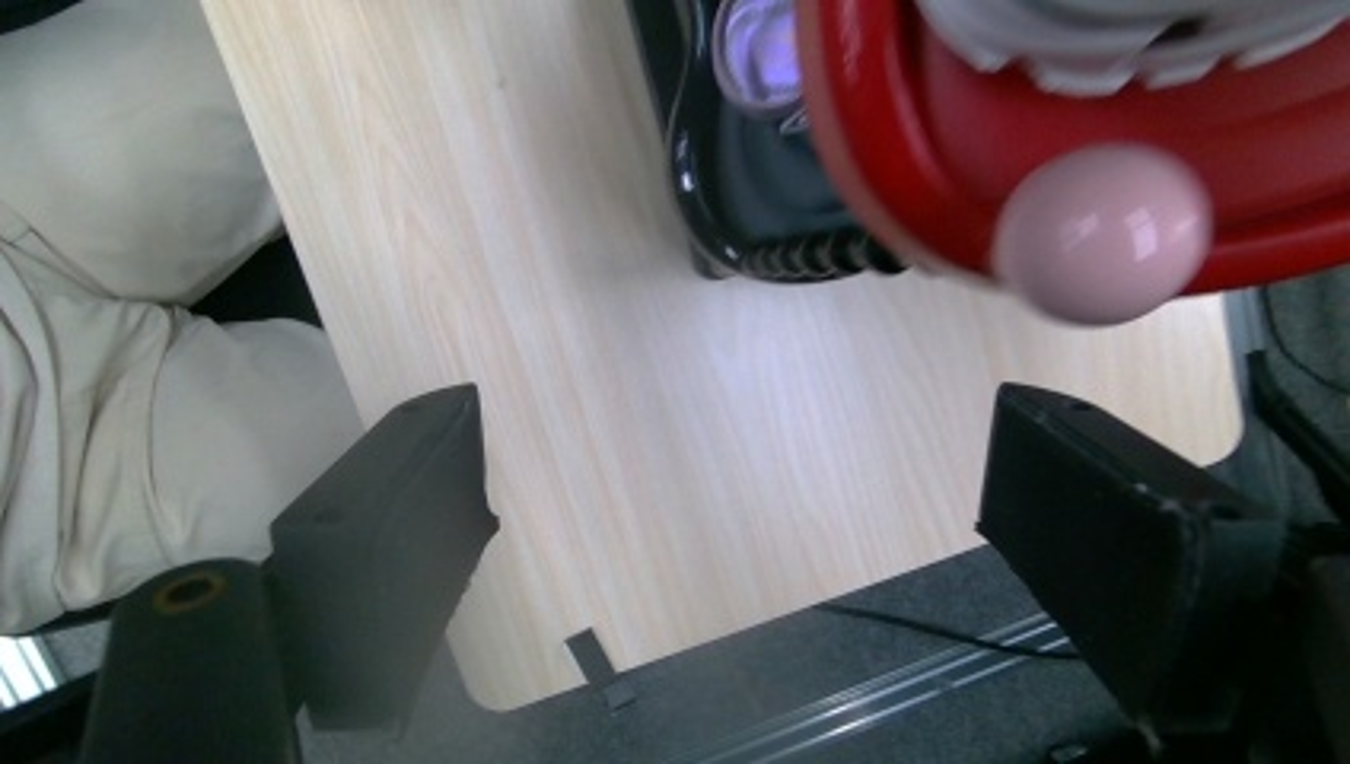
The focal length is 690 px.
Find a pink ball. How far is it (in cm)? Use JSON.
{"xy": [1103, 233], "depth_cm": 11.1}
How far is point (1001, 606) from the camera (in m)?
1.25
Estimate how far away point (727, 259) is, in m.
0.35
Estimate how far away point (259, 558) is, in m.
0.53
